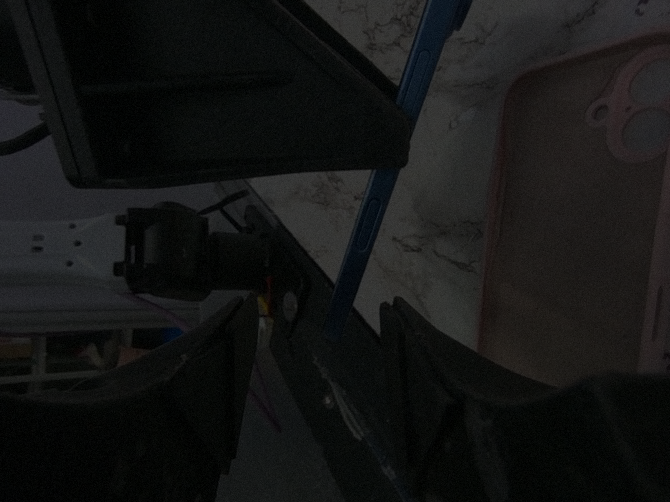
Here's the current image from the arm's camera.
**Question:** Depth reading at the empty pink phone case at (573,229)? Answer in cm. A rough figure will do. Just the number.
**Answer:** 17

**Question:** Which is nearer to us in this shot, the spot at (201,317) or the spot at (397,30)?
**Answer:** spot at (397,30)

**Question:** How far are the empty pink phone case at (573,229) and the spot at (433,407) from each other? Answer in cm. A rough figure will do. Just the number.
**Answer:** 14

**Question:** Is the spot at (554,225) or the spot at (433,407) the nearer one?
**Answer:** spot at (433,407)

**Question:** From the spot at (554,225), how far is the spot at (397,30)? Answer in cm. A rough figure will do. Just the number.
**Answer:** 19

